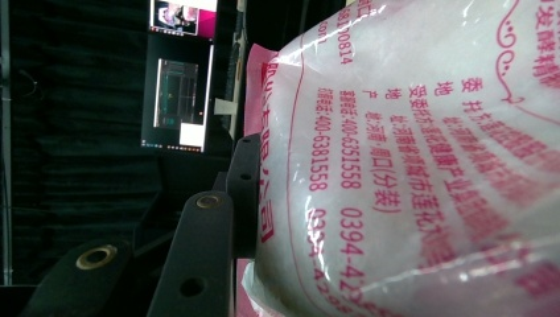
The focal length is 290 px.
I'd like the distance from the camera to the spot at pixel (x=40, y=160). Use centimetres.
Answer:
199.2 centimetres
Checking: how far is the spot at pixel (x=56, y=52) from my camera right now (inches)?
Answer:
75.1 inches
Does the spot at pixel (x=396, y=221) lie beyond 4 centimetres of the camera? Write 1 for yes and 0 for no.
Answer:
1
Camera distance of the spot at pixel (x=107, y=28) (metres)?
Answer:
1.922 metres
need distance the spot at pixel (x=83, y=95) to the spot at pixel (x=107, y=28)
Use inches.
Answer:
19.2 inches
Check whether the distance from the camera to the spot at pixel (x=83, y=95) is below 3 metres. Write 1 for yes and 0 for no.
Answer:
1
